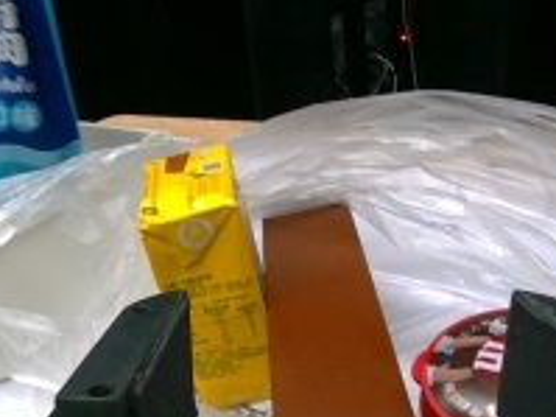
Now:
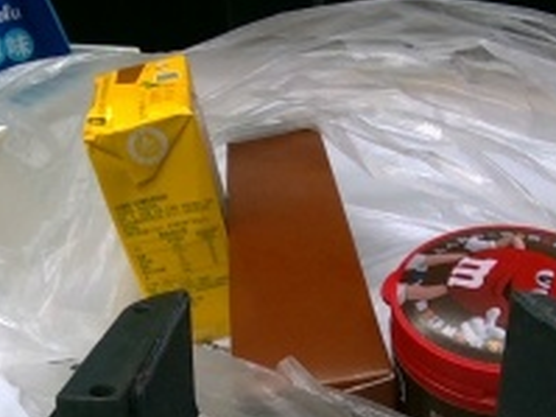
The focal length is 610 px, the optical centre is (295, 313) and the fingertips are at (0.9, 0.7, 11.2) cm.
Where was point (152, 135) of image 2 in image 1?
[200, 224]
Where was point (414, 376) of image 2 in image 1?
out of view
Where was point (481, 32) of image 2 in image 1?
[499, 123]
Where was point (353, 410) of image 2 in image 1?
out of view
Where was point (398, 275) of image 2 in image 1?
[427, 356]
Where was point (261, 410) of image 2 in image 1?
out of view
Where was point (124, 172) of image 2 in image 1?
[173, 255]
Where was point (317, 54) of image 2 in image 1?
[346, 139]
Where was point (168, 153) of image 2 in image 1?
[214, 238]
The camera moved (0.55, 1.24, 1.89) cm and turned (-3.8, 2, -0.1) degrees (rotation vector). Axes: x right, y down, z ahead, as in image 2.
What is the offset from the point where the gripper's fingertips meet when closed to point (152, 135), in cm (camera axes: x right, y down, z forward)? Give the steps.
In image 1: (200, 224)
Lens distortion: small
With the camera's turn undone = (200, 224) rotated by (3.8, -2, 0.1) degrees = (177, 181)
Disparity in y = 181 - 135 = 46 px
Pixels from centre = 181 - 313 = -132 px
Depth = (focal length * move down - pixels from centre * move ahead) / disparity = (610 * 1.24 - (-132) * 1.89) / 46 = (756.4 - (-249.48)) / 46 = 1005.88 / 46 = 21.9 cm
Right of the camera = (x - centre x) * depth / focal length = (152 - 295) * 21.9 / 610 = -5.1 cm
Down from the camera = (y - centre y) * depth / focal length = (135 - 313) * 21.9 / 610 = -6.4 cm
Offset = (right, down, depth) - fingertips = (-5.1, -6.4, 21.9) - (0.9, 0.7, 11.2) = (-6.0, -7.1, 10.7) cm
Between the fingers? no
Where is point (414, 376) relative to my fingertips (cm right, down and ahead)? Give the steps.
In image 1: out of view, so can't triangulate
Estimated depth: about 16.4 cm
Right of the camera = (x - centre x) * depth / focal length = (414 - 295) * 16.4 / 610 = 3.2 cm
Down from the camera = (y - centre y) * depth / focal length = (376 - 313) * 16.4 / 610 = 1.7 cm
Offset = (right, down, depth) - fingertips = (3.2, 1.7, 16.4) - (0.9, 0.7, 11.2) = (2.3, 1.0, 5.2) cm
Between the fingers? no
